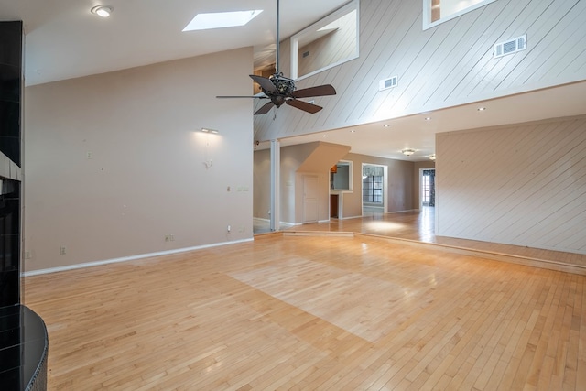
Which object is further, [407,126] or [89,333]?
[407,126]

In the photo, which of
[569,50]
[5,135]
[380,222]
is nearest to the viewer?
[5,135]

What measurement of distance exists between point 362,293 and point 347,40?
252 inches

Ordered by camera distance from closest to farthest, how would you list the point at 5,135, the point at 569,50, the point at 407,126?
the point at 5,135 → the point at 569,50 → the point at 407,126

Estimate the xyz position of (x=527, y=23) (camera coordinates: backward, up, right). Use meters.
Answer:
(-3.60, 2.32, 3.17)

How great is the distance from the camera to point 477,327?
8.55ft

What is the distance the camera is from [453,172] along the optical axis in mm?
6465

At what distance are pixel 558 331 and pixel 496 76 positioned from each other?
3.30 metres

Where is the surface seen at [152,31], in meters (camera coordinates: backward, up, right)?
(-3.75, 2.30, -1.97)

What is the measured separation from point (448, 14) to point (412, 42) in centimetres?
119

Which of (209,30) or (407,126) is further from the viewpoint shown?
(407,126)

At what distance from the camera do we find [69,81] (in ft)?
14.2

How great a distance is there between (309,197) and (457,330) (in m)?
6.59

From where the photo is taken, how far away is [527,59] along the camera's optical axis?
360 centimetres

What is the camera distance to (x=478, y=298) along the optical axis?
331 cm

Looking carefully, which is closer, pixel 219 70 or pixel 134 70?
pixel 134 70

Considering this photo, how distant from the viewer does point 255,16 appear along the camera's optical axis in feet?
16.0

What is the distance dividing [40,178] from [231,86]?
3.98 metres

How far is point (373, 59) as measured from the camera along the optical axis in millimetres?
5270

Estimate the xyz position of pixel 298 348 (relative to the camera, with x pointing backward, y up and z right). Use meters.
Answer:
(-2.27, -1.30, 0.05)

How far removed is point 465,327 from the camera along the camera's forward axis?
261cm

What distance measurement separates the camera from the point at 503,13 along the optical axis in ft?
12.4

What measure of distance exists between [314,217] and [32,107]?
23.8 feet
